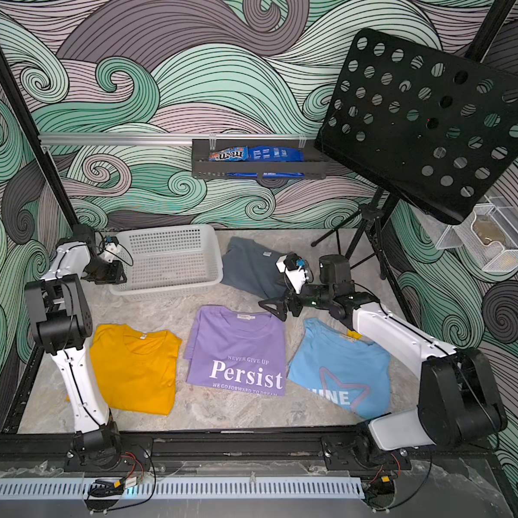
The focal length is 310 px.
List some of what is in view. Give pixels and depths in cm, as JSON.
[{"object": "blue candy packet", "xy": [268, 153], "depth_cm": 93.6}, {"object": "black perforated music stand", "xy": [415, 120], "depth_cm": 66.0}]
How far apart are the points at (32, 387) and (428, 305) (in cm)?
119.2
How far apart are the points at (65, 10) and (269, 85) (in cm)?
53.4
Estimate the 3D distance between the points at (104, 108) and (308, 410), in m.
1.018
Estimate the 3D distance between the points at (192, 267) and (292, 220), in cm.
45.2
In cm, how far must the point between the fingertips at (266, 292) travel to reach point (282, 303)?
10.6
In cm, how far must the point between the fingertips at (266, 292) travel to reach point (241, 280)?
21.0
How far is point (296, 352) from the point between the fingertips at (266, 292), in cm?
21.5
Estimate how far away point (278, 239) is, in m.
1.214
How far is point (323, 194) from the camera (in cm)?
116.3
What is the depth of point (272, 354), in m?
0.903
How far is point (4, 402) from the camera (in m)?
0.841
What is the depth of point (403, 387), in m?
0.854
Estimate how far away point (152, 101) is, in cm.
89.9
